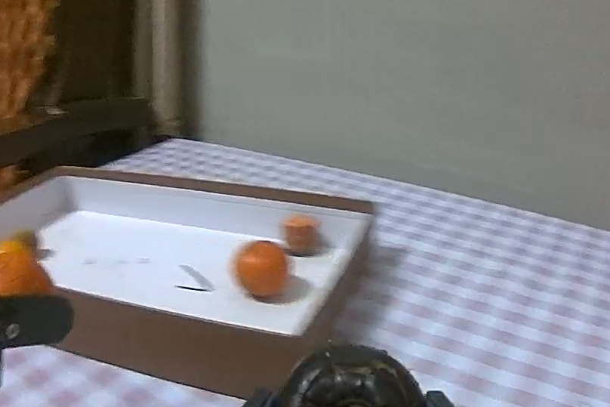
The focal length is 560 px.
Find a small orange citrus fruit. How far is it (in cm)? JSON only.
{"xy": [260, 266], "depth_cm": 37.8}
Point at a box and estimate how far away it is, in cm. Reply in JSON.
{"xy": [130, 246], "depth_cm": 45.5}
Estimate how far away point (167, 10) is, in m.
0.761
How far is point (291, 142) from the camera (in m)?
0.785
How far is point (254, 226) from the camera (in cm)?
48.2
